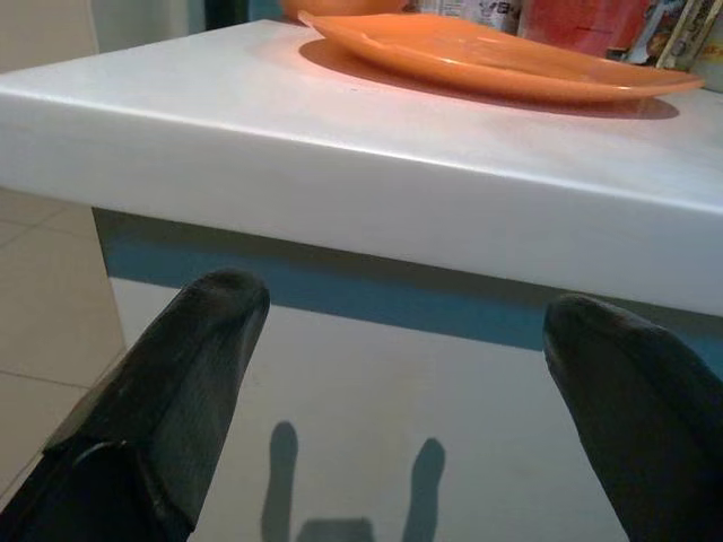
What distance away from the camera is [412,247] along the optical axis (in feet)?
0.48

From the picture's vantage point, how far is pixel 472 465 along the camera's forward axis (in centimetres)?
23.6

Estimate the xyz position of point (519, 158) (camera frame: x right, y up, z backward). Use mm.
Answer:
(47, 36, -144)

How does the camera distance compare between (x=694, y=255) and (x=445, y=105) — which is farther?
(x=445, y=105)

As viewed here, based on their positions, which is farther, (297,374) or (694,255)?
(297,374)

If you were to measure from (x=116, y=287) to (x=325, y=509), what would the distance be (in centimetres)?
18.2

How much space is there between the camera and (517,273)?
0.15 meters

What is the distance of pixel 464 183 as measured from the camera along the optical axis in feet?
0.44

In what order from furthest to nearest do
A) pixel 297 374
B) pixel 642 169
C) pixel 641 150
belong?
pixel 297 374
pixel 641 150
pixel 642 169

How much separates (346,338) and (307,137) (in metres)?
0.09

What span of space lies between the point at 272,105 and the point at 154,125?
1.58 inches

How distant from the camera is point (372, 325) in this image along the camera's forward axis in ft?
0.62

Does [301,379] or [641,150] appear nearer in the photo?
[641,150]

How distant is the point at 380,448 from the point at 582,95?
0.643 ft

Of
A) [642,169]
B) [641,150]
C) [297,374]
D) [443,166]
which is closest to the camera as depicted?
[443,166]

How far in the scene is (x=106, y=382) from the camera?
6.3cm

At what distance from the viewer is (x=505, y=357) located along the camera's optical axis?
19.0cm

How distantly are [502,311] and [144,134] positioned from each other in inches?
5.30

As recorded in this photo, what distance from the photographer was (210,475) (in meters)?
0.08

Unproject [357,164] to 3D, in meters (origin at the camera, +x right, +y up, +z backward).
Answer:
(-0.003, 0.031, -0.134)

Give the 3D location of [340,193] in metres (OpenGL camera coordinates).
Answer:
(-0.008, 0.024, -0.139)

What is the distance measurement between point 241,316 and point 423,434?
6.51 inches

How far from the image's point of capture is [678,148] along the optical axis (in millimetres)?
189
